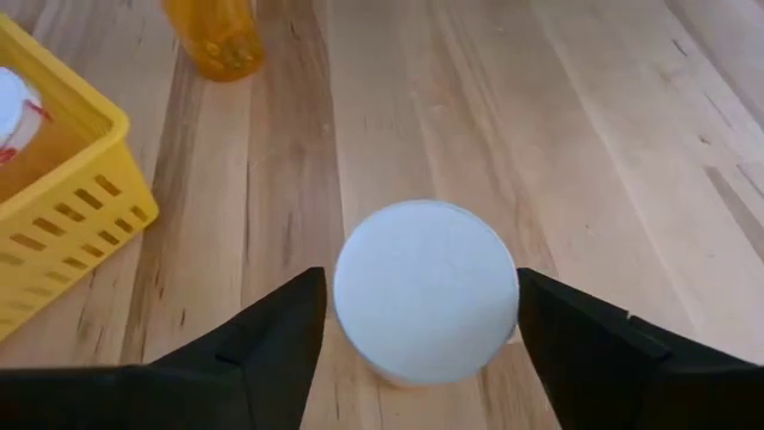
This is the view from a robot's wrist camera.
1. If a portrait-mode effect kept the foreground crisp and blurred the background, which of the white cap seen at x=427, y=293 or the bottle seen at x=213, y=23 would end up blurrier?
the bottle
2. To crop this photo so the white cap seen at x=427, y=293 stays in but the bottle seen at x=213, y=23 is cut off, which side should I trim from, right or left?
left
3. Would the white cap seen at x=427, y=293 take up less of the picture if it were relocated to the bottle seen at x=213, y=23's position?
yes
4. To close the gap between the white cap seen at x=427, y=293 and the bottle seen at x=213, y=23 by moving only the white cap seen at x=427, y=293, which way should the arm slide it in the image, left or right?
left
